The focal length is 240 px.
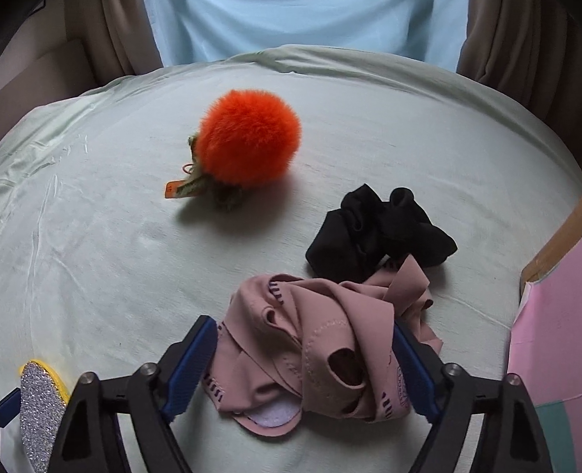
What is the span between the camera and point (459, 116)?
9.47 inches

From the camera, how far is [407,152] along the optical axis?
0.178 meters

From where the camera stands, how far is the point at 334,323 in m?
0.080

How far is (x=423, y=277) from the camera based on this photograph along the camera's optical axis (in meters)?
0.089

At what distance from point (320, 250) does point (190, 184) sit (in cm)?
9.5

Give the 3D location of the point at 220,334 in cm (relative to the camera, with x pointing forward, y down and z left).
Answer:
(10.0, 4.4, 3.2)

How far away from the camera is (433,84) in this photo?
0.295 m

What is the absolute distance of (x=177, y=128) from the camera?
234mm

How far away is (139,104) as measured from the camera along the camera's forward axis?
0.351 m

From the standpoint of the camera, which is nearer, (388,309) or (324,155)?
(388,309)

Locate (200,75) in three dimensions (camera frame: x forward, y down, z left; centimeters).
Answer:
(40.7, -35.0, 19.5)

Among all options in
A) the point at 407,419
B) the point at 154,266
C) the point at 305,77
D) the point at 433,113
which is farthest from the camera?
the point at 305,77

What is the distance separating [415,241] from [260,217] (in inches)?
3.36

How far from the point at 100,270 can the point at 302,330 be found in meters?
0.140

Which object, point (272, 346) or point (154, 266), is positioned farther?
point (154, 266)

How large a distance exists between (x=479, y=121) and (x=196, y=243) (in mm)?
388

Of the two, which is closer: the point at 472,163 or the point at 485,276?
the point at 485,276

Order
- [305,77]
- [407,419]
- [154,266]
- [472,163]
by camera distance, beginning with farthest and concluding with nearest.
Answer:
[305,77] > [472,163] > [154,266] > [407,419]

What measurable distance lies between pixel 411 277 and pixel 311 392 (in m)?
0.060

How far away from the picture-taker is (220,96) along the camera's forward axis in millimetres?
286

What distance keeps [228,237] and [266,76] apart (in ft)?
1.090

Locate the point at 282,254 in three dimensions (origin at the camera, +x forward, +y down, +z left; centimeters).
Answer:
(12.3, 0.9, 0.4)

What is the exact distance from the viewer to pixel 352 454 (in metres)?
0.062
